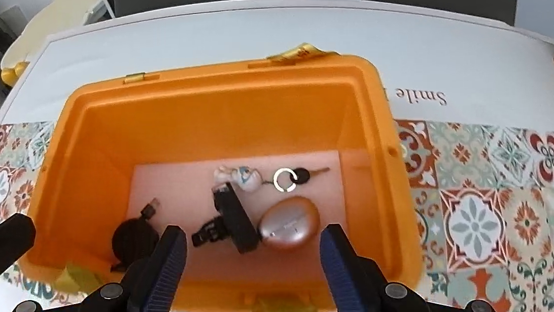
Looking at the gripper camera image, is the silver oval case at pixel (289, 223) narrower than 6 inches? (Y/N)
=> Y
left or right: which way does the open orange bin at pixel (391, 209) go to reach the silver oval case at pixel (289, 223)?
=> Left
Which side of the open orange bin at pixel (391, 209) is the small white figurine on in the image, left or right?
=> Left
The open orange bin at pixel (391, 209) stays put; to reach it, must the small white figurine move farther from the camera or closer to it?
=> Closer
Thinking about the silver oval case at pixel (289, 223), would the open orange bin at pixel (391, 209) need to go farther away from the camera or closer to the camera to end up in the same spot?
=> Farther
